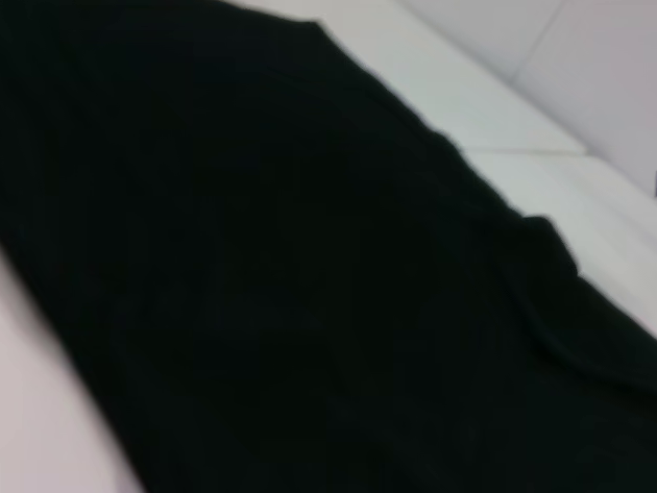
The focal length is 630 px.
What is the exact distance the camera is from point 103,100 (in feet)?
1.401

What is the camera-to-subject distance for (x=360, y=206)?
1.557 feet

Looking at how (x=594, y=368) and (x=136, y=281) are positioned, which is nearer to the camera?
(x=136, y=281)

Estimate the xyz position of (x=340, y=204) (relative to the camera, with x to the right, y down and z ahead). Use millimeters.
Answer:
(9, -31, 463)

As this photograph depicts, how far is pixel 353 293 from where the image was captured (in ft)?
1.264

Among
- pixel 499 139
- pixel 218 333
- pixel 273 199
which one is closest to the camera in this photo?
pixel 218 333

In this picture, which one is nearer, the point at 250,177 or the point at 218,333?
the point at 218,333

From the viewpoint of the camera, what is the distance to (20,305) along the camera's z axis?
276 millimetres

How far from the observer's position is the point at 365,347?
35.2cm

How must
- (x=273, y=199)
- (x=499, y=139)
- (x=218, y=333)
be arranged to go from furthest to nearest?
(x=499, y=139)
(x=273, y=199)
(x=218, y=333)

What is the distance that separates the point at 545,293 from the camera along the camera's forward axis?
49.7 centimetres

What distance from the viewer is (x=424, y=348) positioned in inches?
14.77

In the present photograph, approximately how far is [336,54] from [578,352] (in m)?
0.431

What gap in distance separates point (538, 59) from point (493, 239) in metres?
0.579

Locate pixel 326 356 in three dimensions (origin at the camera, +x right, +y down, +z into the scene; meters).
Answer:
(-0.001, 0.058, 0.331)

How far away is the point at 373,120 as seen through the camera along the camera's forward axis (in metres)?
0.623

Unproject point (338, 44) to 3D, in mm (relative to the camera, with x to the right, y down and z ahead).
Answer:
(12, -240, 759)

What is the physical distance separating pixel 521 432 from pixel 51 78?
0.362 m

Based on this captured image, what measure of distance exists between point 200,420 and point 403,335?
0.487 ft

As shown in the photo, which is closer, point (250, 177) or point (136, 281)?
point (136, 281)

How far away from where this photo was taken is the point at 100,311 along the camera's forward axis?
28.5 cm

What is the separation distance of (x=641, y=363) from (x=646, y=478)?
0.125 meters

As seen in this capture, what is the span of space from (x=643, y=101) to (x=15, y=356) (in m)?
0.890
